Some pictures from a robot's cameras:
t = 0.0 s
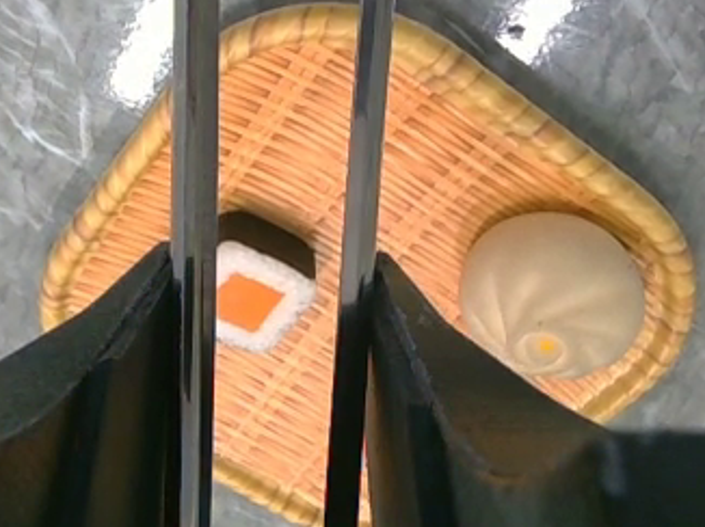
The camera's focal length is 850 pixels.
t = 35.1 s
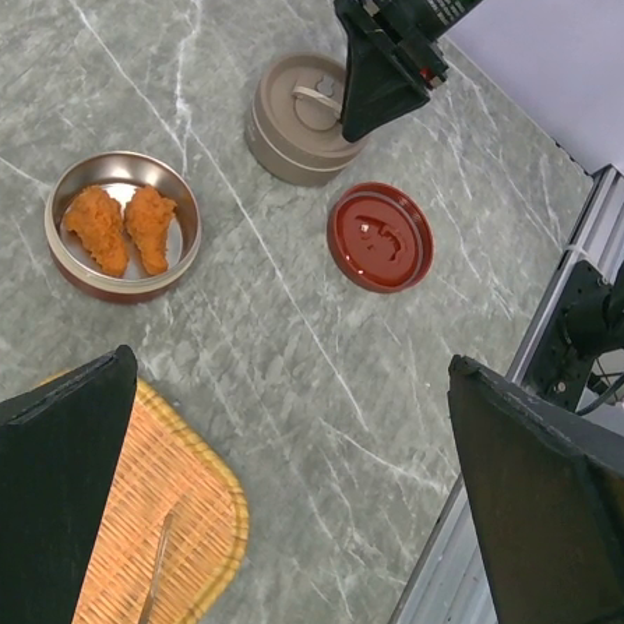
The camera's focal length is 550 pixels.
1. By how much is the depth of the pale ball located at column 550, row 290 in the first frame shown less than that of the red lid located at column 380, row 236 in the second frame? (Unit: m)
0.307m
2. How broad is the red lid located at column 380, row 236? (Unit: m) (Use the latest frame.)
0.117m
